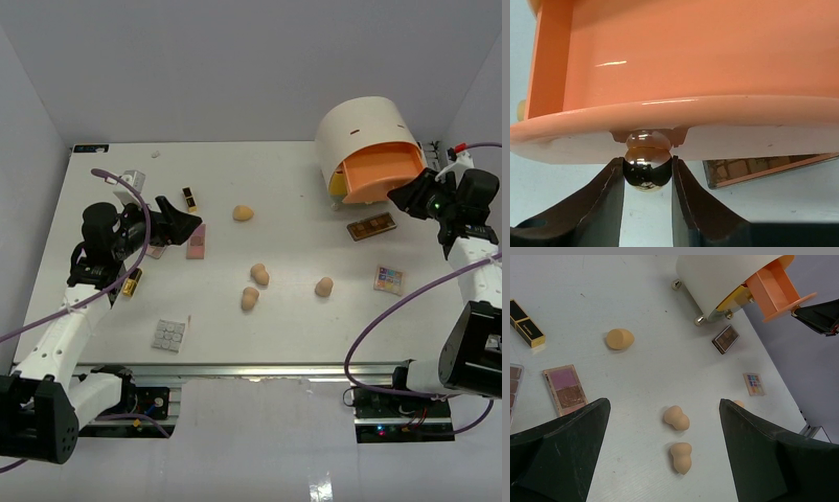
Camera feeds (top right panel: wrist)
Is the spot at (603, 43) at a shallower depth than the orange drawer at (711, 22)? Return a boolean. false
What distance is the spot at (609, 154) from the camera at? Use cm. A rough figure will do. 16 centimeters, roughly.
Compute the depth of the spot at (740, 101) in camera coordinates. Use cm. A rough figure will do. Roughly 10 centimeters from the viewpoint.
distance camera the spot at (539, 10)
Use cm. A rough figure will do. It's roughly 21 centimeters from the lens.
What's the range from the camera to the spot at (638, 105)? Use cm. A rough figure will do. About 11 centimeters from the camera.
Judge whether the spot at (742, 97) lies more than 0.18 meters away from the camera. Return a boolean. false
